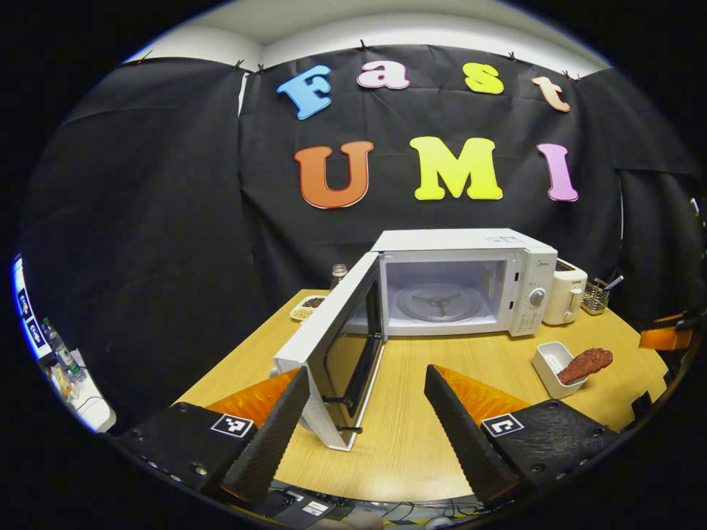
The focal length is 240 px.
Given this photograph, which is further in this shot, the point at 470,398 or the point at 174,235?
the point at 174,235

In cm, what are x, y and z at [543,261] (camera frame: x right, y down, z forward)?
(39.2, -1.0, 37.0)

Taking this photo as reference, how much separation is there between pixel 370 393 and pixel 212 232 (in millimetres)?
820

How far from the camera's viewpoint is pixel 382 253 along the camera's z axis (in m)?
0.476

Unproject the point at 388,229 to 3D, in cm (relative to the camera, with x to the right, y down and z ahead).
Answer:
(13.3, -15.6, 88.2)

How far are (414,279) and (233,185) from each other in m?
0.816

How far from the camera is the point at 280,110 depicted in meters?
0.806

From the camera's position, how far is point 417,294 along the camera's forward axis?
67.6cm

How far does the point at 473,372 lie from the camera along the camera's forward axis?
14.94 inches

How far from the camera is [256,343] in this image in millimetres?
558

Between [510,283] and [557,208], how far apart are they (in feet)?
2.193

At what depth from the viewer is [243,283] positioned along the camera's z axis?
0.911 metres

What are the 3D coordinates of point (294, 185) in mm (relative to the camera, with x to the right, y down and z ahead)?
(-245, -366, 884)

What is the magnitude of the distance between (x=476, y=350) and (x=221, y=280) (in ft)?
2.971

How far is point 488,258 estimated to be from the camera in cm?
43.1

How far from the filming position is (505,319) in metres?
0.461

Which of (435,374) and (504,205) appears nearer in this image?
(435,374)

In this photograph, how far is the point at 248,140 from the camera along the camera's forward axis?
843 mm

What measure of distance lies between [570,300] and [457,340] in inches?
13.31

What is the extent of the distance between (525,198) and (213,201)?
1.247 m

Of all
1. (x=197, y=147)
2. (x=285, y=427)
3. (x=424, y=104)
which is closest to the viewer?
(x=285, y=427)

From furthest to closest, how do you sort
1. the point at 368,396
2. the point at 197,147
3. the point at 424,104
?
the point at 424,104, the point at 197,147, the point at 368,396

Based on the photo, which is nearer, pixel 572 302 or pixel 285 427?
pixel 285 427
